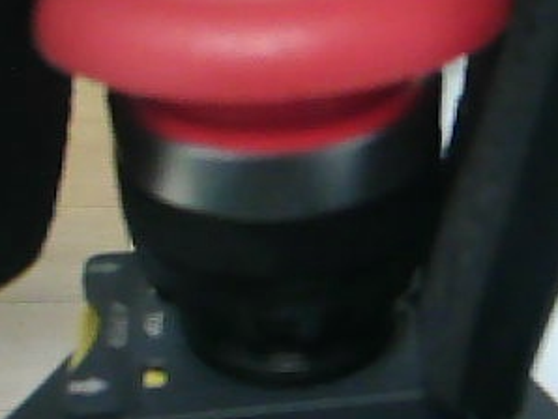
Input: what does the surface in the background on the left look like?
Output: It's a pale, light-wood-coloured surface with faint lines across it.
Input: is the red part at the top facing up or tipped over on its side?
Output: It's upright, facing up.
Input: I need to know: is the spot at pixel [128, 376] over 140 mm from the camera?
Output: No.
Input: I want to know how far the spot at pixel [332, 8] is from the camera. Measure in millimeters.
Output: 62
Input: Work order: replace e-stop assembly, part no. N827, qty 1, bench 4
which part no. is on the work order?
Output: The part number is N827.
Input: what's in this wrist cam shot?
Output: A blurry close-up of a red mushroom-style push button with a silver collar on a black body, standing on a dark base, with black parts at the left and right edges.
